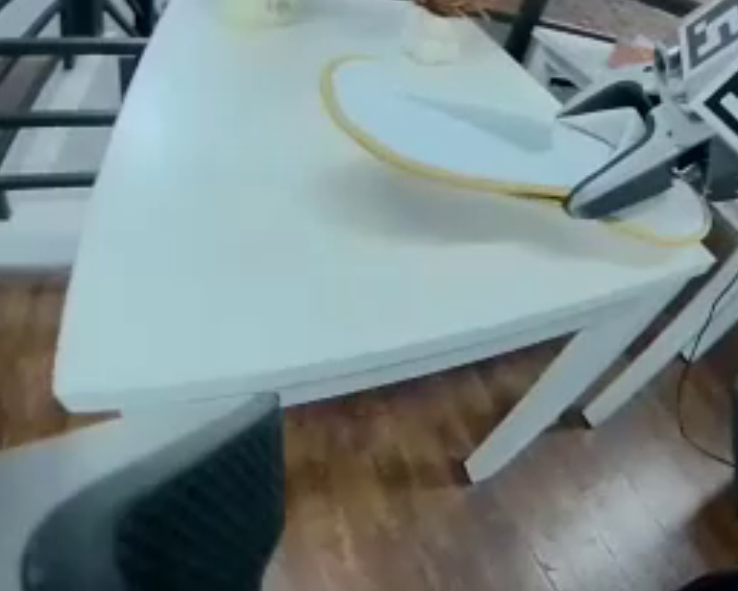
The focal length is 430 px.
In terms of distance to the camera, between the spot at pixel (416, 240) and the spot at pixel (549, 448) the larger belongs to the spot at pixel (549, 448).
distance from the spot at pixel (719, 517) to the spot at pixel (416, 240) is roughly 128.8 centimeters
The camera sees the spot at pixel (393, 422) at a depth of 109.4 centimeters.
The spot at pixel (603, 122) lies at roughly 30.8 centimeters from the camera.
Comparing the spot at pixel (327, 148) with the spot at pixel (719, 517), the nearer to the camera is the spot at pixel (327, 148).
